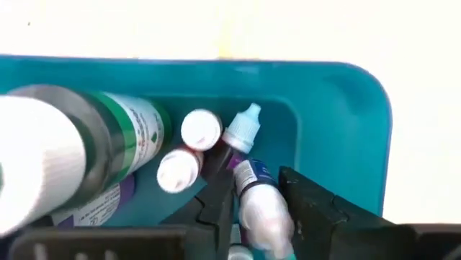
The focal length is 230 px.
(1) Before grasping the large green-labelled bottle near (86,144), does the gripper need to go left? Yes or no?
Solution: yes
